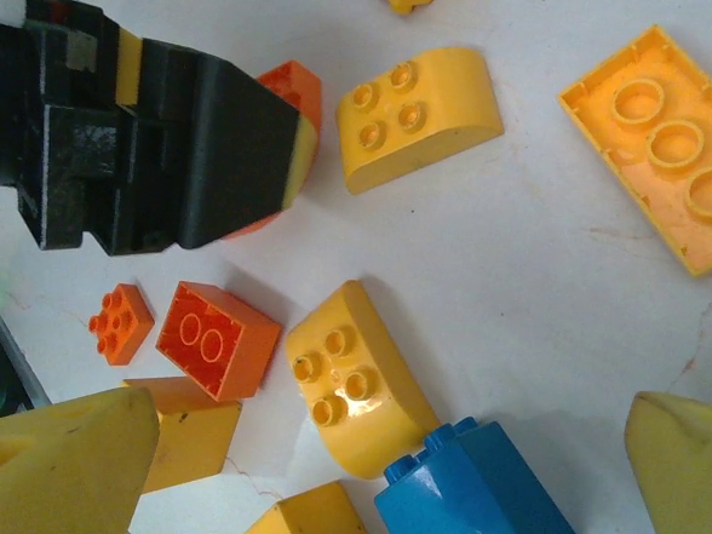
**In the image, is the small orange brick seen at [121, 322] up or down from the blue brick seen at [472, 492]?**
up

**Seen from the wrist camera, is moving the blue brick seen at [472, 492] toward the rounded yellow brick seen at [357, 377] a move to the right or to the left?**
left

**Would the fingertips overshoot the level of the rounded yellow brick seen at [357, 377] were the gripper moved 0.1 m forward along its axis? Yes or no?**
yes

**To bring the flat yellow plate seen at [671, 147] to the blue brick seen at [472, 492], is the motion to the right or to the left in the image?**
left

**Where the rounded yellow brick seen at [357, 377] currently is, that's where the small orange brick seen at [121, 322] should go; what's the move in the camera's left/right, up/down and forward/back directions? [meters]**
right by 0.126, then down by 0.002, then back by 0.089

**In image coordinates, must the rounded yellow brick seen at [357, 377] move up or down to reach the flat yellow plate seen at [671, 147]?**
up

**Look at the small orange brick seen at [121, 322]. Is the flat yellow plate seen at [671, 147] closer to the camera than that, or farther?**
closer

